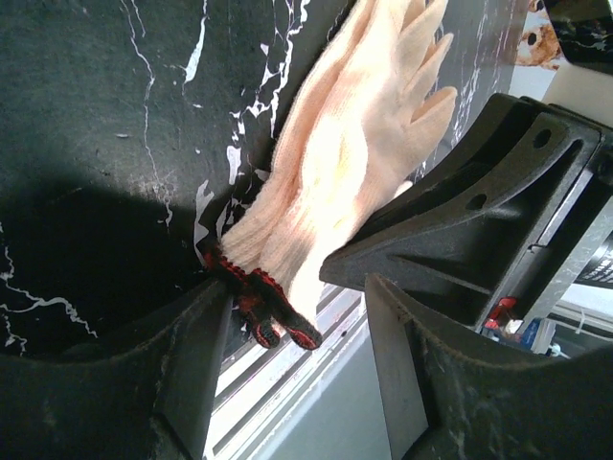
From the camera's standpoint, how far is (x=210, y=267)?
0.469ft

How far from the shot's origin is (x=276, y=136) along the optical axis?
154 mm

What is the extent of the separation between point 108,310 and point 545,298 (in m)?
0.17

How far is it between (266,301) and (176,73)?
8.8 cm

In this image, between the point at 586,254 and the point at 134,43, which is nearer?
the point at 134,43

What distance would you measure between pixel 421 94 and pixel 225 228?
0.497ft

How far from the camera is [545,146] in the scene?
137mm

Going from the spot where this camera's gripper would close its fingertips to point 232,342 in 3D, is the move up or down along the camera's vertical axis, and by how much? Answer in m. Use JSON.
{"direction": "down", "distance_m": 0.031}

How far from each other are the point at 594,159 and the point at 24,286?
0.18 m

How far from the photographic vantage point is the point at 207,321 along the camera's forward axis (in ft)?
0.37

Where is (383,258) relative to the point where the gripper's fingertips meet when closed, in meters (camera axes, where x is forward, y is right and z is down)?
(0.022, 0.039, -0.007)

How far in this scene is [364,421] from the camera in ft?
1.27

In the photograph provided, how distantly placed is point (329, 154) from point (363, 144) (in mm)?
18

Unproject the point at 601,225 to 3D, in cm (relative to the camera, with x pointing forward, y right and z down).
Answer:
(14.3, 11.6, -0.3)

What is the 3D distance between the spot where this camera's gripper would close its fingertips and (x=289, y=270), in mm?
8

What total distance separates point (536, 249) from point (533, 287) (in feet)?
0.07

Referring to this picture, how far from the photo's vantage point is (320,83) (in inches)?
6.32

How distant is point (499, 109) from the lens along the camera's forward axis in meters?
0.17

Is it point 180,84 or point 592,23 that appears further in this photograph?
point 592,23

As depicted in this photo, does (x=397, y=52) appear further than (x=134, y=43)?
Yes

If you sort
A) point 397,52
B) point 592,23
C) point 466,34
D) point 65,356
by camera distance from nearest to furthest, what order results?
1. point 65,356
2. point 592,23
3. point 397,52
4. point 466,34

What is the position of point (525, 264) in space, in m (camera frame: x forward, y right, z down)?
(0.157, 0.096, 0.013)

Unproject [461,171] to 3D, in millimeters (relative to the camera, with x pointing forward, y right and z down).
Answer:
(175, 76, -29)

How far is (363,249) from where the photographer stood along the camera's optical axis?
0.17 metres

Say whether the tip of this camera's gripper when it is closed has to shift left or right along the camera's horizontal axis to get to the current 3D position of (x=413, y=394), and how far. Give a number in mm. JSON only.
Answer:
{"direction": "right", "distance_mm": 27}

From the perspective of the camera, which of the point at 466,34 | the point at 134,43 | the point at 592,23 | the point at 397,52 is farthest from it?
the point at 466,34

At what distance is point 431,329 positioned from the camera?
0.288 ft
